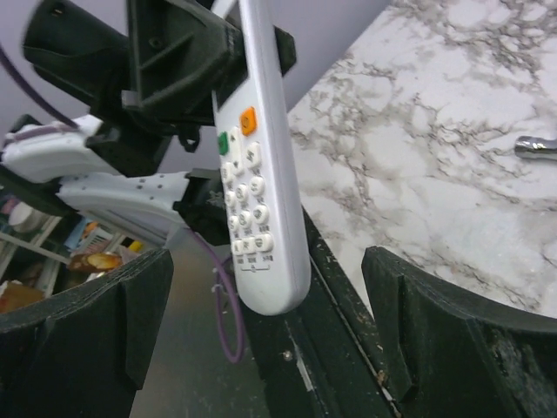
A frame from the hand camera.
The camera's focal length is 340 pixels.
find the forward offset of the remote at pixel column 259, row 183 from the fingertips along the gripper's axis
0.010 meters
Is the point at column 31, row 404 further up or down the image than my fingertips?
down
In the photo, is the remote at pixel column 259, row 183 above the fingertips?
yes
